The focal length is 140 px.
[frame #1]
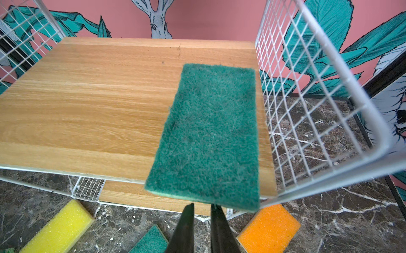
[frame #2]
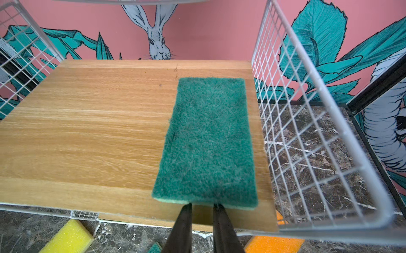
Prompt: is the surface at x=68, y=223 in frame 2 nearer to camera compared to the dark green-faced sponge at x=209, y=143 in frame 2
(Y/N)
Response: N

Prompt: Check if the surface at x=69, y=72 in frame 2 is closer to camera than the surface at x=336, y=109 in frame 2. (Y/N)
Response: N

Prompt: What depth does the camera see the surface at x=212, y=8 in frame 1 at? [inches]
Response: Looks like 14.1 inches.

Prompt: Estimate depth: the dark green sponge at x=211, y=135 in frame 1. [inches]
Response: Estimated at 4.0 inches.

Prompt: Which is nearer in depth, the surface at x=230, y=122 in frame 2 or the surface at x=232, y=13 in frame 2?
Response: Should be the surface at x=230, y=122 in frame 2.

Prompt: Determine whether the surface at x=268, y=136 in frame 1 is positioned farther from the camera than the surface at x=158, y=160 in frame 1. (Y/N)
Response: Y

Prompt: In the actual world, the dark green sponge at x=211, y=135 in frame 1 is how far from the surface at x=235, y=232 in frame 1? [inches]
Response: I'd say 11.4 inches.

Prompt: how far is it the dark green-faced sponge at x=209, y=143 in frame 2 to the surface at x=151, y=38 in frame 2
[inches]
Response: Approximately 16.4 inches.

